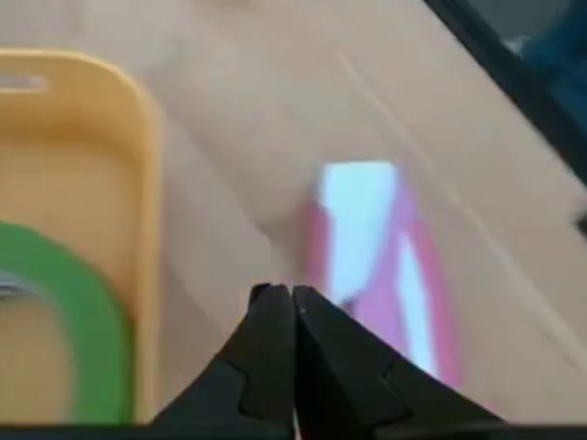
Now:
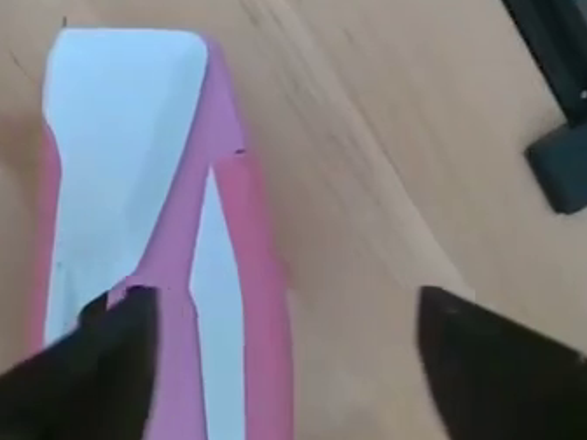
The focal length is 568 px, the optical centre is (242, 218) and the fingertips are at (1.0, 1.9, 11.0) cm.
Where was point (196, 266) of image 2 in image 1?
[398, 280]
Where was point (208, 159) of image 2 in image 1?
[401, 225]
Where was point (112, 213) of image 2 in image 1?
[357, 253]
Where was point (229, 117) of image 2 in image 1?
[409, 204]
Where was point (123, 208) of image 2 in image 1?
[361, 250]
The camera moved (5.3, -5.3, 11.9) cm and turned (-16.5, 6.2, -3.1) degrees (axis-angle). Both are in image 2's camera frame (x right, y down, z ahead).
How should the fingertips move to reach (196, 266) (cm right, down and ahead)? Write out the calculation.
In image 1: (398, 280)
Lens distortion: small
With the camera's turn undone = (398, 280) rotated by (16.5, -6.2, 3.1) degrees = (335, 122)
Disparity in y = 122 - 266 = -144 px
Pixels from centre = 122 - 218 = -96 px
Depth = (focal length * move down - pixels from centre * move ahead) / disparity = (568 * (-5.3) - (-96) * 11.9) / (-144) = (-3010.4 - (-1142.4)) / (-144) = -1868 / (-144) = 13.0 cm
Right of the camera = (x - centre x) * depth / focal length = (196 - 242) * 13.0 / 568 = -1.1 cm
Down from the camera = (y - centre y) * depth / focal length = (266 - 218) * 13.0 / 568 = 1.1 cm
Offset = (right, down, depth) - fingertips = (-1.1, 1.1, 13.0) - (1.0, 1.9, 11.0) = (-2.1, -0.8, 2.0) cm
Would closing now pinch that exact spot? no
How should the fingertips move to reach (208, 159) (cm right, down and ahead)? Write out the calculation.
In image 1: (401, 225)
Lens distortion: small
With the camera's turn undone = (401, 225) rotated by (16.5, -6.2, 3.1) degrees = (344, 66)
Disparity in x = 344 - 208 = 136 px
Pixels from centre = 344 - 242 = 102 px
Depth = (focal length * move right - pixels from centre * move ahead) / disparity = (568 * 5.3 - 102 * 11.9) / 136 = (3010.4 - 1213.8) / 136 = 1796.6 / 136 = 13.2 cm
Right of the camera = (x - centre x) * depth / focal length = (208 - 242) * 13.2 / 568 = -0.8 cm
Down from the camera = (y - centre y) * depth / focal length = (159 - 218) * 13.2 / 568 = -1.4 cm
Offset = (right, down, depth) - fingertips = (-0.8, -1.4, 13.2) - (1.0, 1.9, 11.0) = (-1.8, -3.3, 2.2) cm
Would closing now pinch that exact spot? no
